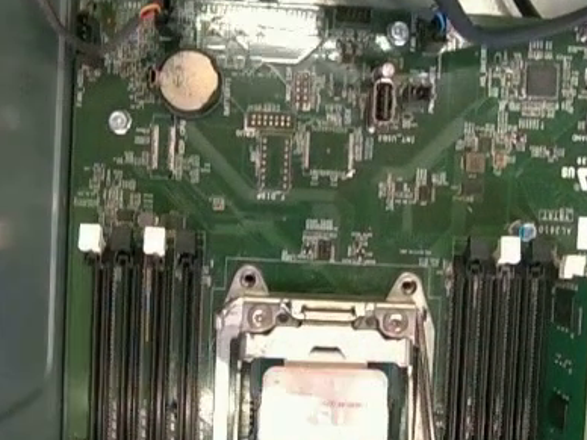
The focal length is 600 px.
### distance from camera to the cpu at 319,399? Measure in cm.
approximately 20.2 cm

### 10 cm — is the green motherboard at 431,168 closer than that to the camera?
no

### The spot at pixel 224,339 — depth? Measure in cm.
approximately 20.9 cm

